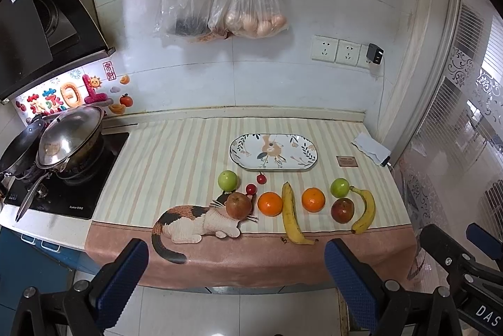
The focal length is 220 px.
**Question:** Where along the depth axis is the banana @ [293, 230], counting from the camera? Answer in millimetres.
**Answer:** roughly 490 millimetres

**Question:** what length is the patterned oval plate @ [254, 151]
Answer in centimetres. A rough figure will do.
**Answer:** roughly 28 centimetres

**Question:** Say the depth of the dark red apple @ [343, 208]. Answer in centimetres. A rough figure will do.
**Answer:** roughly 50 centimetres

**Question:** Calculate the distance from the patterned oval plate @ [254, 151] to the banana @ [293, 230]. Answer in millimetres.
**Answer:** roughly 302 millimetres

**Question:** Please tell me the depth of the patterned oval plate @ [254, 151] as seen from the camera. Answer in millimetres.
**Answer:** roughly 694 millimetres

